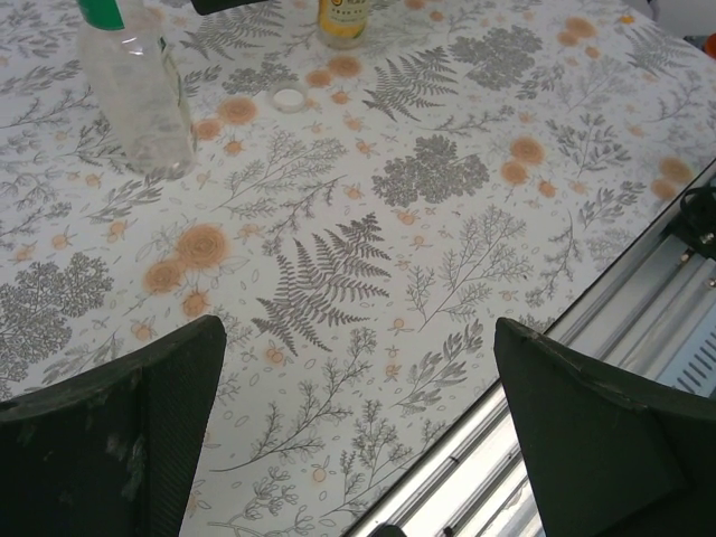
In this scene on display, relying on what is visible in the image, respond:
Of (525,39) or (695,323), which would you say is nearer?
(695,323)

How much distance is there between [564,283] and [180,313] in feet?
1.15

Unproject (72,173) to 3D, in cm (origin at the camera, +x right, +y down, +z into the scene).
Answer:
(-26.8, -9.1, 41.3)

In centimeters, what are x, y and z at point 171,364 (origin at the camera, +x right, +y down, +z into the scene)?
(-4.6, 2.4, 11.0)

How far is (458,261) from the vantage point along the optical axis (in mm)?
416

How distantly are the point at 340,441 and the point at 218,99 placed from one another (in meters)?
0.38

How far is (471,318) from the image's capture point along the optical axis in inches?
15.32

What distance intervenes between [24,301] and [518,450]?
41.3 centimetres

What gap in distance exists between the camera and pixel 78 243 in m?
0.38

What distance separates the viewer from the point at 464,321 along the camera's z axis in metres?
0.39

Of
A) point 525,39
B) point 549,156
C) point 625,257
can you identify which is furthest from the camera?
point 525,39

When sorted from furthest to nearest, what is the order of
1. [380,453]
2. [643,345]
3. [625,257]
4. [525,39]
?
[525,39] → [625,257] → [643,345] → [380,453]

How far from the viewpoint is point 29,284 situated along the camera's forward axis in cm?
35.9

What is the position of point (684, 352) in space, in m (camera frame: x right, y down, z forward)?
(0.302, 0.076, 0.396)

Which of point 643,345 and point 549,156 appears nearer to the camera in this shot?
point 643,345

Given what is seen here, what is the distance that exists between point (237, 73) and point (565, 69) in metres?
0.42

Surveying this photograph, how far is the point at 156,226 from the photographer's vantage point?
1.302ft

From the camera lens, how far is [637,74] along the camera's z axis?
58.7 cm

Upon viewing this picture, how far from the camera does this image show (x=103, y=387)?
0.08m

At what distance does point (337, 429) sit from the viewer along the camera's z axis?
333mm

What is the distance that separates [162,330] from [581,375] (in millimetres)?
331

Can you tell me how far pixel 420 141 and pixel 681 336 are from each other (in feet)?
1.05

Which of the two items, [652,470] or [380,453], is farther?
[380,453]
